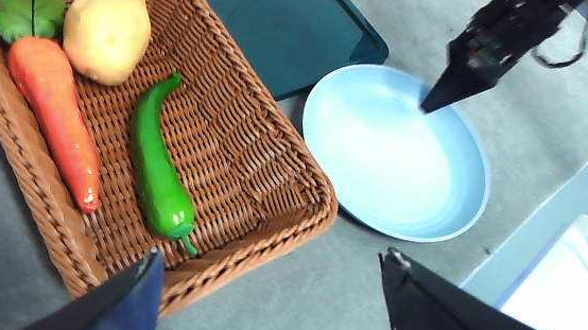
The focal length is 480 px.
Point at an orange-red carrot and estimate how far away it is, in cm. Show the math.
Position in the image: (54, 116)
Edges: (25, 37), (100, 188)
Span in pixels = sqrt((100 - 25)^2 + (188 - 37)^2) = 169 px
Real span: about 12.0 cm
Depth = focal length * real span / span in pixels = 480 * 12.0 / 169 = 34.1 cm
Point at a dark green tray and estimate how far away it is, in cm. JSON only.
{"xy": [289, 23], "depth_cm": 54.1}
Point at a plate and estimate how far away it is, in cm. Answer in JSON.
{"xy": [395, 158], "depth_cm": 49.1}
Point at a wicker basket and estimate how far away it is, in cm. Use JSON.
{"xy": [236, 125], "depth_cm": 40.0}
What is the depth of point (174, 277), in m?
0.300
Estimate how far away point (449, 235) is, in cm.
43.4
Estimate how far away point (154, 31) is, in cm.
44.3
